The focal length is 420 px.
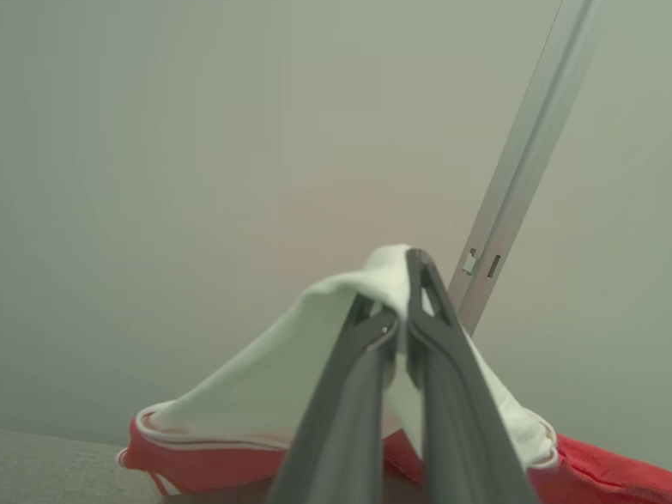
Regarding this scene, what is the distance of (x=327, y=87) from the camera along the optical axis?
15.78 inches

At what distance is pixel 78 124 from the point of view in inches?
15.49

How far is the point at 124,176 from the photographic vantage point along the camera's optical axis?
41.5 centimetres

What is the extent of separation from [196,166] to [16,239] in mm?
184

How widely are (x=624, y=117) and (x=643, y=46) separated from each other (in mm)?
79

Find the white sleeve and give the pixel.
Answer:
(284, 385)

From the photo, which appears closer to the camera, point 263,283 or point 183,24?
point 183,24

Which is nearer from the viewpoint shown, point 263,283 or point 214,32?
point 214,32

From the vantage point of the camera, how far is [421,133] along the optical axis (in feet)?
1.41

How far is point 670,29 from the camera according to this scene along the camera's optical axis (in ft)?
1.36

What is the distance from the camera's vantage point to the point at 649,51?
42.4 centimetres

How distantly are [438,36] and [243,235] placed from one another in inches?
11.00

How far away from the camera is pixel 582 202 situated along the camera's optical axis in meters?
0.48

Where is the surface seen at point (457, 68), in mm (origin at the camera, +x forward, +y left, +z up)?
(405, -122, 184)

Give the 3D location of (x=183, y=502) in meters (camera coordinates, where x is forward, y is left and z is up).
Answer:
(0.230, 0.079, -0.132)

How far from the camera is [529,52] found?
1.335 ft

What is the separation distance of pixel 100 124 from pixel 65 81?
1.70 inches
